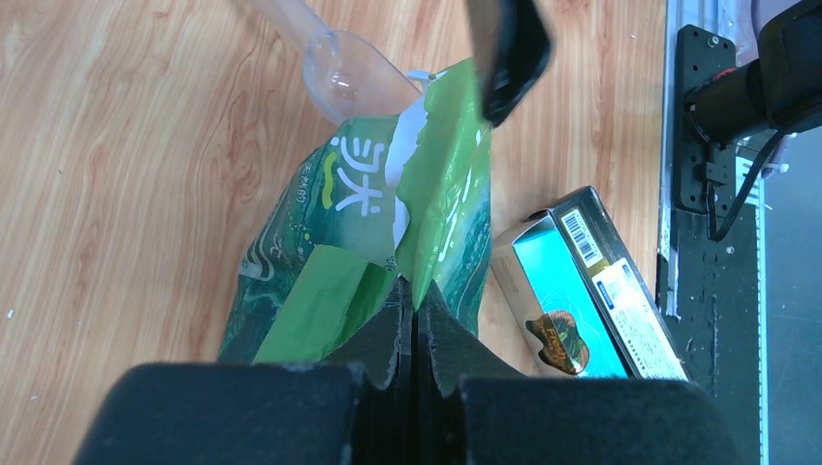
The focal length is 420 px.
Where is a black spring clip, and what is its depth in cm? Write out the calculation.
Position in the image: (510, 52)
Opposite edges: (474, 64), (551, 53)
Span in the image = √((551 − 474)² + (64 − 53)²) = 78 px
Real span ≈ 1.6 cm
Depth = focal length × real span ÷ span in the image = 420 × 1.6 ÷ 78 = 8.6 cm
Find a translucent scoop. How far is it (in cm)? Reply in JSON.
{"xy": [344, 73], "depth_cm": 30.8}
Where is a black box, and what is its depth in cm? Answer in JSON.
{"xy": [582, 300], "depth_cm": 30.3}
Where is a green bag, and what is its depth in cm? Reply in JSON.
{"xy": [340, 242], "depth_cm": 17.0}
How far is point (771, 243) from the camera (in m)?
0.426
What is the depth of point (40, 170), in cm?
26.2
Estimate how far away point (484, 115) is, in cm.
8.7
